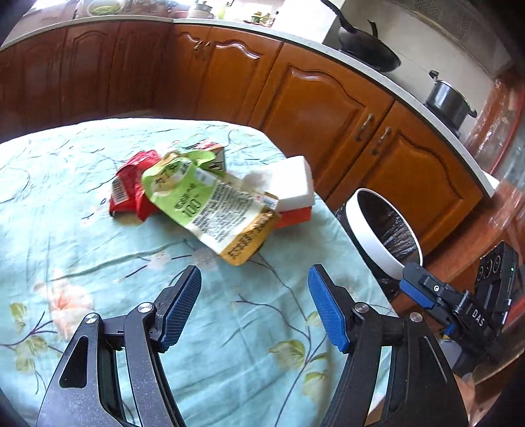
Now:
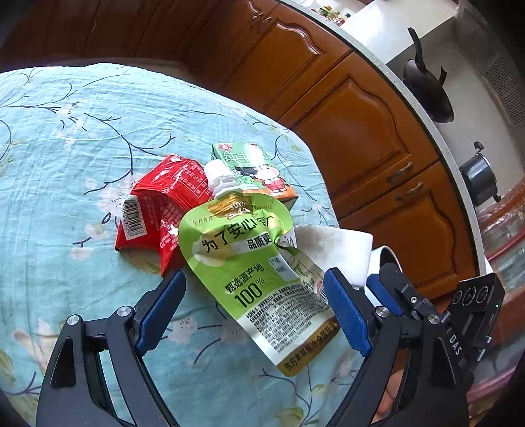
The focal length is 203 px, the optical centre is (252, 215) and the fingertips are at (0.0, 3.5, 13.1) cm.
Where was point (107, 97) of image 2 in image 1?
[92, 138]
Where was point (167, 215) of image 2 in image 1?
[138, 180]
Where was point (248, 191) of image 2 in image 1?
[186, 153]
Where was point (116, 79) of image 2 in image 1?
[96, 127]
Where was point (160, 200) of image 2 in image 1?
[134, 174]
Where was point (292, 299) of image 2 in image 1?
[224, 202]
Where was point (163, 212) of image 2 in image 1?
[135, 180]
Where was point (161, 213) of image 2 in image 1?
[134, 181]
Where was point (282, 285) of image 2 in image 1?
[211, 192]
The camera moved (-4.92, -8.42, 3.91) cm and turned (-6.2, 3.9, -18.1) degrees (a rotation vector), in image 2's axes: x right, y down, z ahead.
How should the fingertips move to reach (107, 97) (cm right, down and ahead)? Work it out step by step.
Same point in image 1: (92, 138)
Lens distortion: too large to triangulate
Depth ≈ 14.9 cm
Right of the camera ≈ -15.8 cm
Down from the camera ≈ -12.9 cm
Offset = (right, down, depth) - fingertips = (-15.8, -12.9, 14.9) - (0.0, 3.5, 13.1) = (-15.8, -16.4, 1.8) cm
Would the fingertips close on that exact spot? no
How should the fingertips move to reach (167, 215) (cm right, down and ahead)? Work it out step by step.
Same point in image 1: (138, 180)
Lens distortion: too large to triangulate
Depth ≈ 11.7 cm
Right of the camera ≈ -5.2 cm
Down from the camera ≈ 0.0 cm
Offset = (right, down, depth) - fingertips = (-5.2, 0.0, 11.7) - (0.0, 3.5, 13.1) = (-5.2, -3.5, -1.4) cm
Would the fingertips close on that exact spot? no
